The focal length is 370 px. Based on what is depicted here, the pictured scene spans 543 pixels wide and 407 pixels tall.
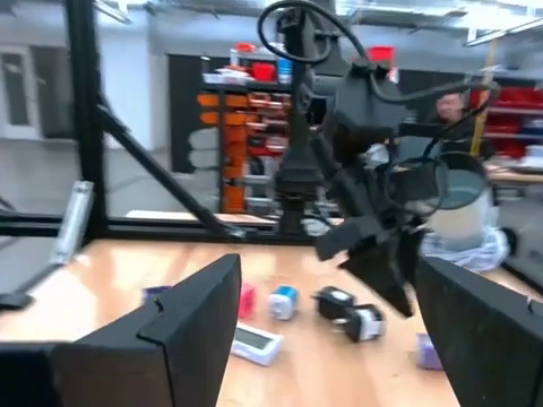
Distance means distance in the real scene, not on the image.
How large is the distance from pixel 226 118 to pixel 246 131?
19.8 centimetres

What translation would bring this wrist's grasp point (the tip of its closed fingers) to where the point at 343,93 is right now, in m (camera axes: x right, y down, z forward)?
(0.047, -0.116, 0.210)

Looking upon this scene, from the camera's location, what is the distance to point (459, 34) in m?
4.435

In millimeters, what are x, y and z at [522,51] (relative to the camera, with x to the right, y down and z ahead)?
(3151, -1914, 4380)

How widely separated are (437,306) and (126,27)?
5.231m

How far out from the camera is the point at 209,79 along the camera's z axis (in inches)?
100.22

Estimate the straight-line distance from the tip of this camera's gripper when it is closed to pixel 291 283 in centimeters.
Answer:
44.2

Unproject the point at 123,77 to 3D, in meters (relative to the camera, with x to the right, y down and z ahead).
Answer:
(-1.839, -1.577, 4.647)

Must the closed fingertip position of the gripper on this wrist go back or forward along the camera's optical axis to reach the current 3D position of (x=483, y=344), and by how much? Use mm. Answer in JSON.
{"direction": "back", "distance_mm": 38}

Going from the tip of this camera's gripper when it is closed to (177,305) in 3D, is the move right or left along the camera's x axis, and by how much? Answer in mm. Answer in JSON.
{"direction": "left", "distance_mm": 35}

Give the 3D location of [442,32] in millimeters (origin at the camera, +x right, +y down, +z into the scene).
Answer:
(2157, -2155, 4449)

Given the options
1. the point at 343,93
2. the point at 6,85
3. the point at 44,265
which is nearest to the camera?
the point at 343,93

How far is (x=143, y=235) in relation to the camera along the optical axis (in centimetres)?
68.3

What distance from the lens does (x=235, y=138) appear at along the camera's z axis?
2.623 m

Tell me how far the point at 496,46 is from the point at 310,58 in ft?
16.988

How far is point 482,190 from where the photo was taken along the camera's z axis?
509mm

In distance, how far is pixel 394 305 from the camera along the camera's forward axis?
335mm

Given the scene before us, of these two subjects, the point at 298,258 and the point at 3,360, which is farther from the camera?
the point at 298,258

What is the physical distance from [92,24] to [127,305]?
17.65 inches

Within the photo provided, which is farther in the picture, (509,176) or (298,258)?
(509,176)

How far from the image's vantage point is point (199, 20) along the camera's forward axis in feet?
14.885

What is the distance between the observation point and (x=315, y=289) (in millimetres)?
522

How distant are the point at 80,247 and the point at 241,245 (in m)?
0.272

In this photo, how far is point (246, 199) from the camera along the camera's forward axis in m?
2.526

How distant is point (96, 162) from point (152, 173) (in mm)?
94

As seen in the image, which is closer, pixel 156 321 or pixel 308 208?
pixel 156 321

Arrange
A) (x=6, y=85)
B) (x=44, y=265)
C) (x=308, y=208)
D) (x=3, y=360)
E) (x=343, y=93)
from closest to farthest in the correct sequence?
1. (x=3, y=360)
2. (x=343, y=93)
3. (x=44, y=265)
4. (x=308, y=208)
5. (x=6, y=85)
